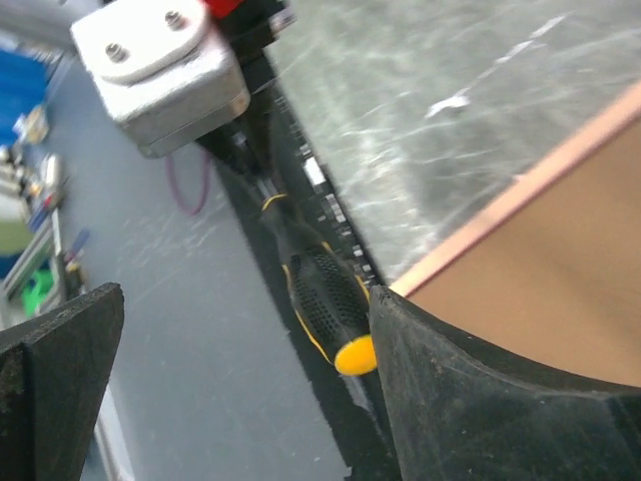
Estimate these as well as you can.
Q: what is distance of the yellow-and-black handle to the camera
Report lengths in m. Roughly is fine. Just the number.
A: 0.17
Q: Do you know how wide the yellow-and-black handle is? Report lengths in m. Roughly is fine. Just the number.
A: 0.03
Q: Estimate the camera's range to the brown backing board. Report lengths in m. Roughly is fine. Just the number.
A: 0.30
